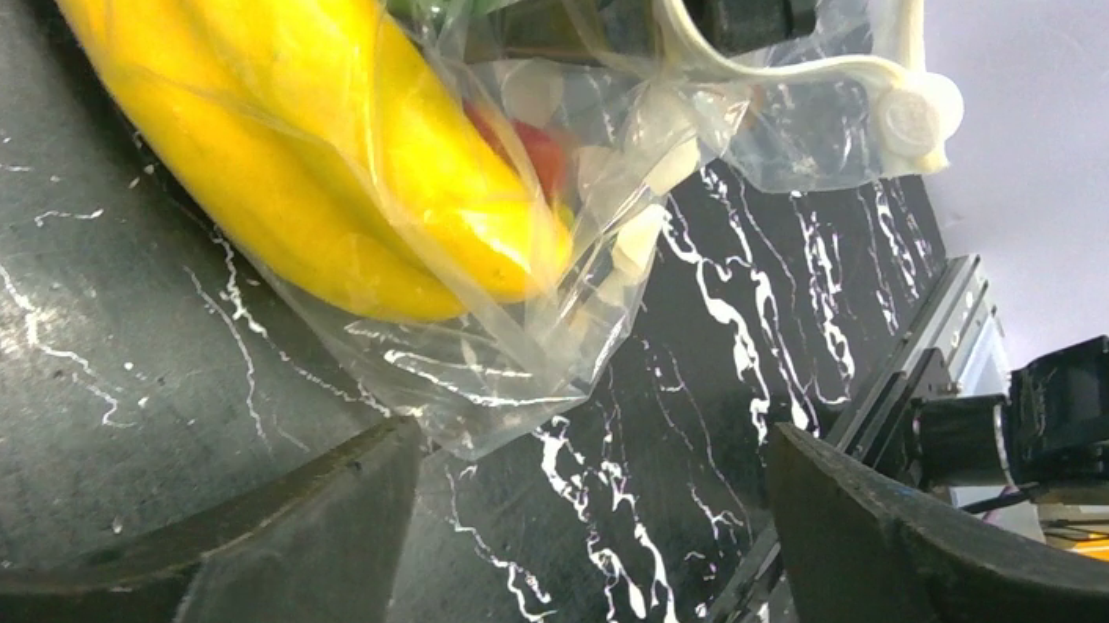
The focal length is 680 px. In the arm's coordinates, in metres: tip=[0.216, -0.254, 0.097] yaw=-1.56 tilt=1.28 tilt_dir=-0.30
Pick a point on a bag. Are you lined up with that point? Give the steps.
Bag: pixel (434, 176)
Spot straight below the gripper: (393, 465)
Gap right in the picture ≈ -0.033 m, ignoring height (the point only appears right of the landing spot because of the viewpoint)
Gap up in the picture ≈ 0.057 m
Picture right, in the arm's axes = (cos(yaw), sin(yaw)) = (cos(-1.56), sin(-1.56)) = (0.011, -1.000)
Picture up, in the arm's axes = (-sin(yaw), cos(yaw)) = (1.000, 0.011)
Move = gap right × picture right + gap up × picture up = -0.033 × (0.011, -1.000) + 0.057 × (1.000, 0.011) = (0.057, 0.034) m
Target = tip + move = (0.216, -0.254) + (0.057, 0.034) = (0.273, -0.220) m
Length of the move = √(0.057² + 0.034²) = 0.066 m
Lined up (within 0.02 m)? 0.066 ≥ 0.02, so no
